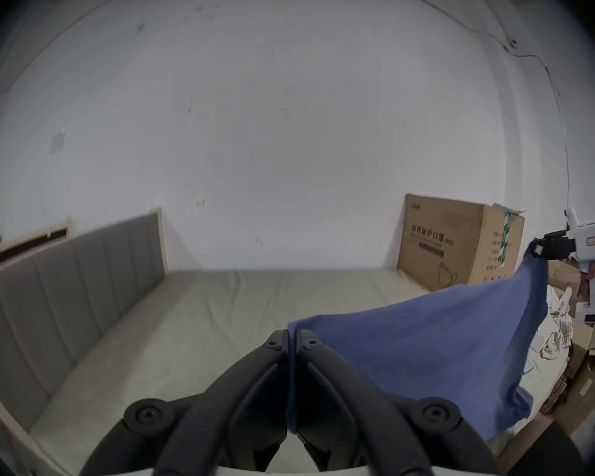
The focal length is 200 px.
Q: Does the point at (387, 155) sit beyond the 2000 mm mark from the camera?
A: Nope
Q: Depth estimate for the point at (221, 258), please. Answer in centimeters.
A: Around 113.2 cm
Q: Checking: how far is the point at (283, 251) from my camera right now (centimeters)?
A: Around 117.7 cm
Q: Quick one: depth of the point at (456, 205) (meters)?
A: Around 0.794 m
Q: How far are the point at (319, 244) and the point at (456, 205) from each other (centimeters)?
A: Around 78.3 cm
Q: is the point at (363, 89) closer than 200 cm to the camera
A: Yep
